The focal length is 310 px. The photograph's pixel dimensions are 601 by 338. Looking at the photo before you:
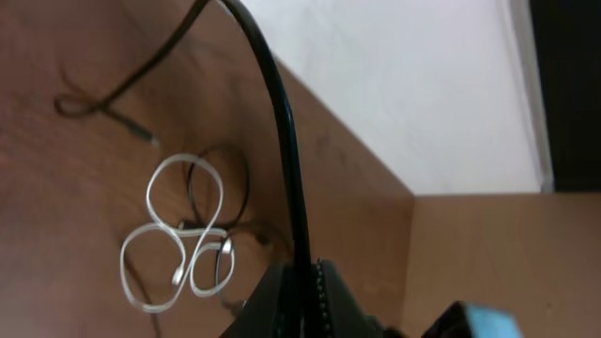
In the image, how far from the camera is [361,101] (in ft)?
2.133

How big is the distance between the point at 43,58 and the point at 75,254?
0.686 ft

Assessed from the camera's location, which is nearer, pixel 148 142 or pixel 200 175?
pixel 148 142

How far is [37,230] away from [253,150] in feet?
0.986

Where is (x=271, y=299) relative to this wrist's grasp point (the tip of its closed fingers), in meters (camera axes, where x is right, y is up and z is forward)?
(-0.006, 0.005, -0.027)

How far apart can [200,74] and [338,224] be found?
1.435 ft

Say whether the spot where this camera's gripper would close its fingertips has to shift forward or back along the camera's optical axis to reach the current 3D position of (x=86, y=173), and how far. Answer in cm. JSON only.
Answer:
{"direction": "forward", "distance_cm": 24.2}

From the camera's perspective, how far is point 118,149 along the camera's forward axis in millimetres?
363

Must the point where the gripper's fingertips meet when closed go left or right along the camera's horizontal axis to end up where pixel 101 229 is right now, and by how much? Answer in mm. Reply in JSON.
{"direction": "left", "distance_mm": 228}

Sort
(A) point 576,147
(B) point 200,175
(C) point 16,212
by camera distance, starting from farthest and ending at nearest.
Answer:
1. (A) point 576,147
2. (B) point 200,175
3. (C) point 16,212

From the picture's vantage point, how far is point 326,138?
68.8 centimetres

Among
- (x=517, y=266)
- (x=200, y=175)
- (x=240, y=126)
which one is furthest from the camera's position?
(x=517, y=266)

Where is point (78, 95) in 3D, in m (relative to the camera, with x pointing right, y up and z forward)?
(-0.248, 0.082, 0.334)

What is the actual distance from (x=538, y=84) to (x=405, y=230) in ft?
1.932

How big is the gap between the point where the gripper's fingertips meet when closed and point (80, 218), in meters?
0.338

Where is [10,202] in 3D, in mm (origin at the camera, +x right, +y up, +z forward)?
(-280, -32, 290)

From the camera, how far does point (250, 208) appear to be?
1.676 ft

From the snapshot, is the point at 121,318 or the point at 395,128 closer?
the point at 121,318

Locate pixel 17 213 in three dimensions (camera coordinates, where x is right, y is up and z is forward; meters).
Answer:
(-0.276, -0.043, 0.293)

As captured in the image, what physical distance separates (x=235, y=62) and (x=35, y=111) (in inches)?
11.00

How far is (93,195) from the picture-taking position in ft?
1.119

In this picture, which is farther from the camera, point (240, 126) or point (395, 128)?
point (395, 128)

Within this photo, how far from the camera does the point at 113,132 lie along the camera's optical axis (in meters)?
0.359

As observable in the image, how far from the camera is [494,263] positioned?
83.5cm

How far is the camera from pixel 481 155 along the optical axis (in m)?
0.741

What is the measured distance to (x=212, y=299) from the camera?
44.8 cm

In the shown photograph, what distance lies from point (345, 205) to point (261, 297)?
67.3 centimetres
